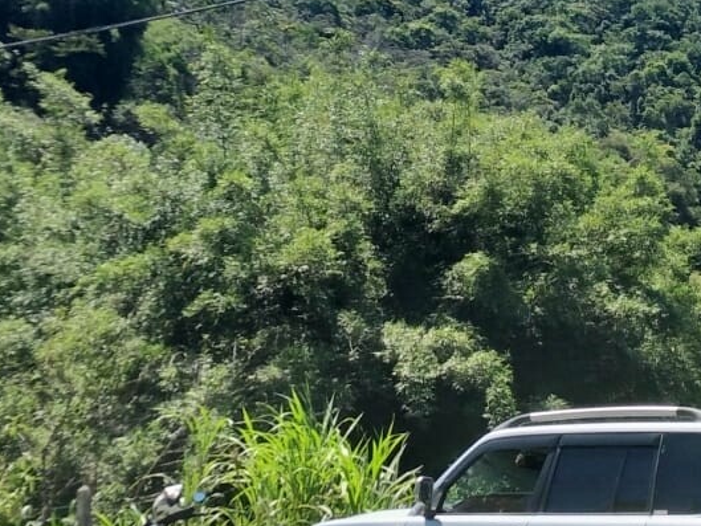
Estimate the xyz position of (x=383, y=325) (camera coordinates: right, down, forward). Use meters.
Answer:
(0.54, 0.95, 19.32)

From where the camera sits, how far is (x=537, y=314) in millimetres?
19943

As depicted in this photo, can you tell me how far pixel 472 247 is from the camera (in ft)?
66.8

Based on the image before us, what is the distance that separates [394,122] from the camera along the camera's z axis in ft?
68.8

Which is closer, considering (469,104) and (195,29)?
(469,104)

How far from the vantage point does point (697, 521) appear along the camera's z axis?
23.7 ft

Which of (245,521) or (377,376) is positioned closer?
(245,521)

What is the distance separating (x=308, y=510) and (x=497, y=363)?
663cm

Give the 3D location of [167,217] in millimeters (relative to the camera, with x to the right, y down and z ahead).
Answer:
(-2912, -752, 20937)

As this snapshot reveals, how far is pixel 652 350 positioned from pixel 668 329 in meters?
1.01

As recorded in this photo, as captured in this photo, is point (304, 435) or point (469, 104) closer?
point (304, 435)

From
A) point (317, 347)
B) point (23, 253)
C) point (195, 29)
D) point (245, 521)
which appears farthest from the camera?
point (195, 29)

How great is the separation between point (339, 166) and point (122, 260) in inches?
147

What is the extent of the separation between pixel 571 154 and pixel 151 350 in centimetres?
808

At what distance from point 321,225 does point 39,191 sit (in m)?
7.88

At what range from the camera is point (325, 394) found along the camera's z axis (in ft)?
60.8

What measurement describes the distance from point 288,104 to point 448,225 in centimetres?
477

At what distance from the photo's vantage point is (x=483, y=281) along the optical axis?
63.6 feet

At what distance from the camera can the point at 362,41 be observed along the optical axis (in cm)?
7648

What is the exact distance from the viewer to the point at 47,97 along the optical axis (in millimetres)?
39945

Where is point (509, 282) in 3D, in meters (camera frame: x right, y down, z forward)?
(2.56, 0.32, 19.83)

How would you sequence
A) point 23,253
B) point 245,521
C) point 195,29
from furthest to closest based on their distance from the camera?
1. point 195,29
2. point 23,253
3. point 245,521

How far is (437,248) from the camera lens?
20.7 meters
